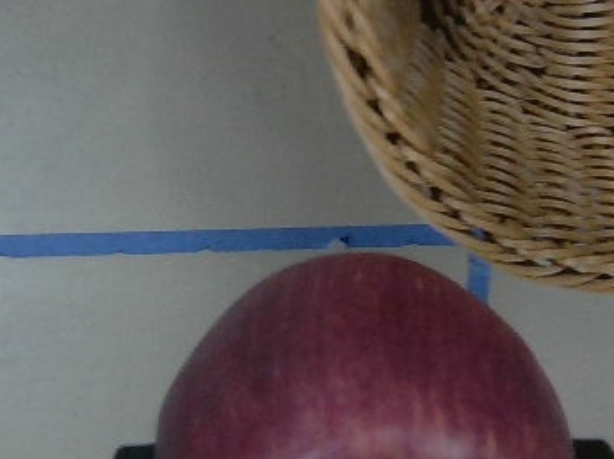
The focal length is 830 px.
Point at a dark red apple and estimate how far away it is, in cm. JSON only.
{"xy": [362, 445], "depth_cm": 11.5}
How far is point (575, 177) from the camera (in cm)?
30.2
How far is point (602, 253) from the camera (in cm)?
28.1
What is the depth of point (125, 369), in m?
0.36
